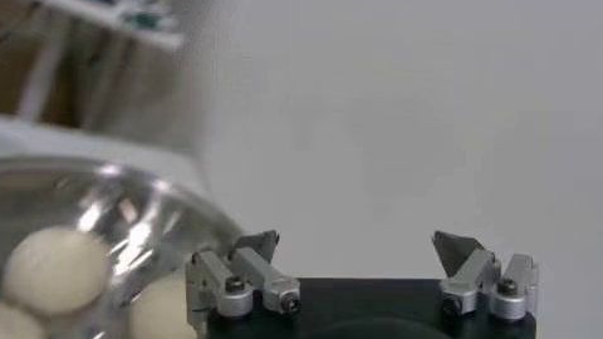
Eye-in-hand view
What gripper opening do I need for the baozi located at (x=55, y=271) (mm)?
80 mm

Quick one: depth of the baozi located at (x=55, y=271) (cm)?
33.1 cm

